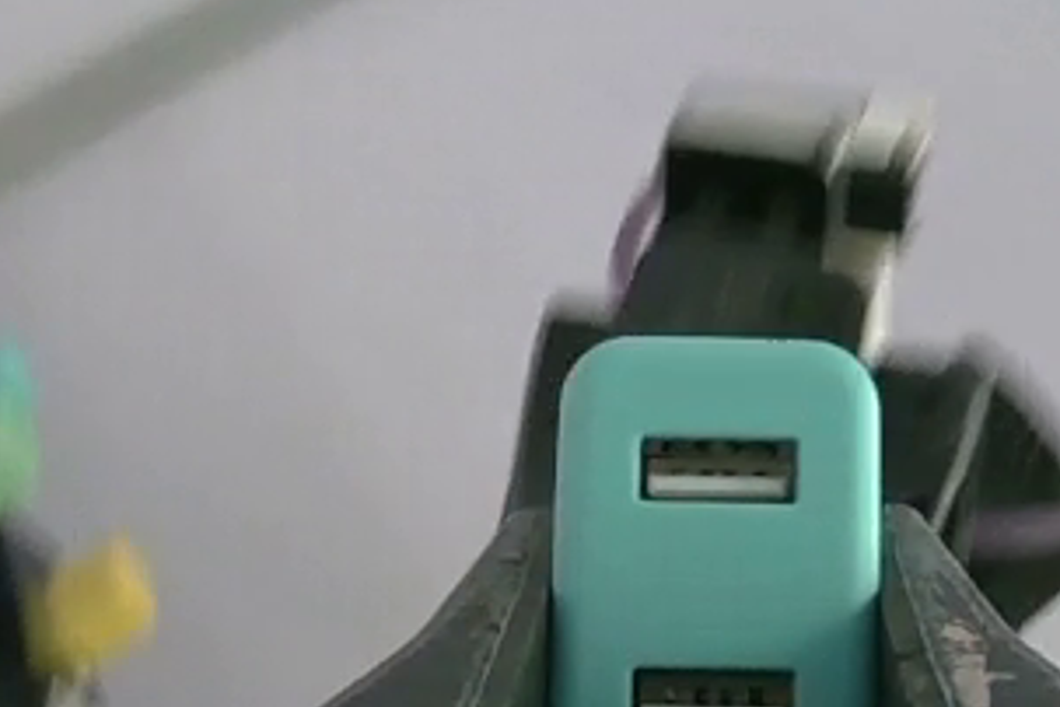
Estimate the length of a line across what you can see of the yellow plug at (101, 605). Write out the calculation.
Actual size ≈ 5.2 cm
Edges: (30, 641), (149, 582)
Size in pixels = sqrt((149 - 30)^2 + (641 - 582)^2) = 133 px
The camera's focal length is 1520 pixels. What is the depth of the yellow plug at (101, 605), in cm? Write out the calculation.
Distance from the camera = focal length * actual size / size in pixels = 1520 * 5.2 / 133 = 59.4 cm
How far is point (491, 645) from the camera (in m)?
0.106
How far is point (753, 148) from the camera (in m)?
0.345
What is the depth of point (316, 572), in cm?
81.9
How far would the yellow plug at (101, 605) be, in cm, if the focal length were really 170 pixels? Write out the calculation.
Distance from the camera = focal length * actual size / size in pixels = 170 * 5.2 / 133 = 6.6 cm
